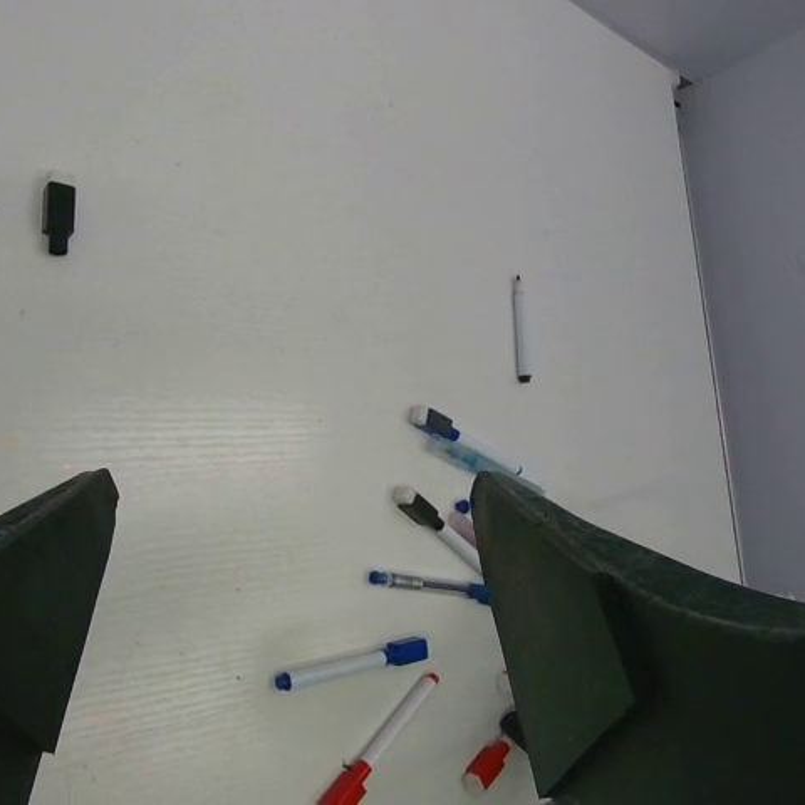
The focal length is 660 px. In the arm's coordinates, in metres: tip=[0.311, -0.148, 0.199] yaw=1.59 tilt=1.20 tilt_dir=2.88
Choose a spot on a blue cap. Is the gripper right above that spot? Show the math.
Blue cap: pixel (411, 649)
Where the gripper would land: (69, 524)
Offset right in the image ~ 0.204 m
Offset up in the image ~ -0.071 m
Image right, in the arm's axes = (cos(yaw), sin(yaw)) = (cos(1.59), sin(1.59)) = (-0.019, 1.000)
Image up, in the arm's axes = (-sin(yaw), cos(yaw)) = (-1.000, -0.019)
Move = offset right * image right + offset up * image up = 0.204 * (-0.019, 1.000) + (-0.071) * (-1.000, -0.019) = (0.067, 0.205) m
Goal = tip + move = (0.311, -0.148) + (0.067, 0.205) = (0.378, 0.057) m
Length of the move = sqrt(0.067**2 + 0.205**2) = 0.216 m
Lined up (within 0.02 m)? 0.216 >= 0.02, so no
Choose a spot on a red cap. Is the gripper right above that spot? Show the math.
Red cap: pixel (490, 762)
Where the gripper would land: (69, 524)
Offset right in the image ~ 0.275 m
Offset up in the image ~ -0.147 m
Image right, in the arm's axes = (cos(yaw), sin(yaw)) = (cos(1.59), sin(1.59)) = (-0.019, 1.000)
Image up, in the arm's axes = (-sin(yaw), cos(yaw)) = (-1.000, -0.019)
Move = offset right * image right + offset up * image up = 0.275 * (-0.019, 1.000) + (-0.147) * (-1.000, -0.019) = (0.142, 0.278) m
Goal = tip + move = (0.311, -0.148) + (0.142, 0.278) = (0.453, 0.130) m
Length of the move = sqrt(0.142**2 + 0.278**2) = 0.312 m
Lined up (within 0.02 m)? 0.312 >= 0.02, so no
